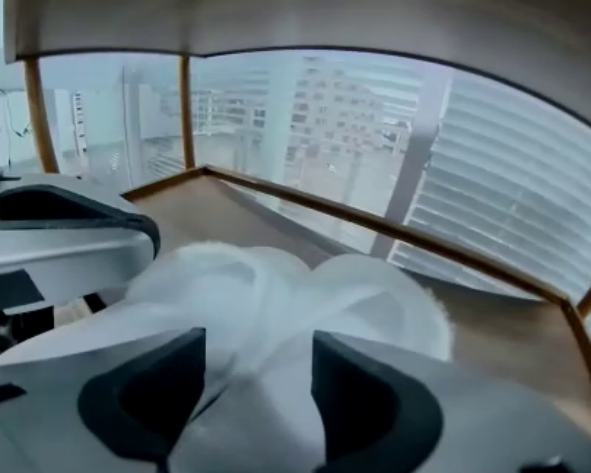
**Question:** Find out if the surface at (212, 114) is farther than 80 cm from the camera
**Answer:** No.

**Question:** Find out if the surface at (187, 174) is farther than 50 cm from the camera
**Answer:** No.

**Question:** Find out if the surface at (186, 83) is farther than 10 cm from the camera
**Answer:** Yes.

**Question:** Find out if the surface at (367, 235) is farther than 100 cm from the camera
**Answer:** No.

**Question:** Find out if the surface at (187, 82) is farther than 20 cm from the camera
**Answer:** Yes.

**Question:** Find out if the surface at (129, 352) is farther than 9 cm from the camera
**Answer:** No.

